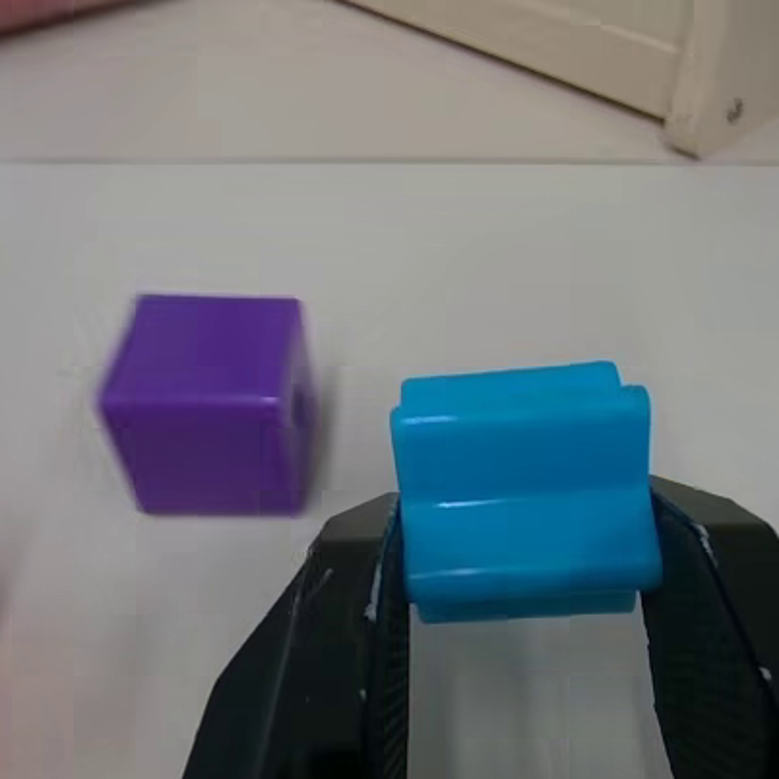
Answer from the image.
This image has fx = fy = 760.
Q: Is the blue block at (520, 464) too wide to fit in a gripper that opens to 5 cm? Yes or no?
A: no
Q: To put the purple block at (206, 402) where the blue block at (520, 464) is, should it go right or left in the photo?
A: right
